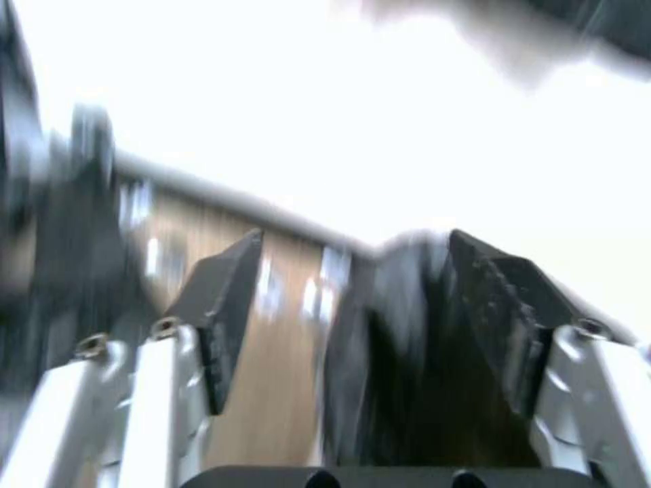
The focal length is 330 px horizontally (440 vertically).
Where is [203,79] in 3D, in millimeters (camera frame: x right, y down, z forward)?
(-174, -175, 463)

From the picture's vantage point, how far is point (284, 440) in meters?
0.438

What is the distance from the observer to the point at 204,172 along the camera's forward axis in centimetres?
54.7

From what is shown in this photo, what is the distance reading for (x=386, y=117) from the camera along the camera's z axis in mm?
470

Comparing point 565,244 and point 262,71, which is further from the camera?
point 565,244

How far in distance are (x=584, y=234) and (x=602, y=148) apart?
126mm

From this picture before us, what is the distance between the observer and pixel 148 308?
445mm

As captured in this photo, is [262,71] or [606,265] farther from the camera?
[606,265]

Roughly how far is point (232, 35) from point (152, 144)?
0.204m

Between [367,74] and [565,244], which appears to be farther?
[565,244]

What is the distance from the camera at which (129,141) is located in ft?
1.729

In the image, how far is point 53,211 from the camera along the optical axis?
0.459m

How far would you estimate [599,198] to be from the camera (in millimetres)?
508

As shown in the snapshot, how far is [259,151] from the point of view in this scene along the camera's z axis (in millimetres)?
516

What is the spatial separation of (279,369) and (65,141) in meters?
0.431

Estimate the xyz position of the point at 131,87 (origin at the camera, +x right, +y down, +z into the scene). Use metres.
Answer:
(-0.286, -0.173, 0.479)

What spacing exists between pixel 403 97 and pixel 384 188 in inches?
4.58

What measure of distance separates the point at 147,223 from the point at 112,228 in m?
0.074

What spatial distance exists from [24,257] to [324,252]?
425 mm

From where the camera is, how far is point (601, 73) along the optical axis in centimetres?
41.6

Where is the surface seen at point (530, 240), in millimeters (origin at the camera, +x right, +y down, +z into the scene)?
(345, -7, 563)
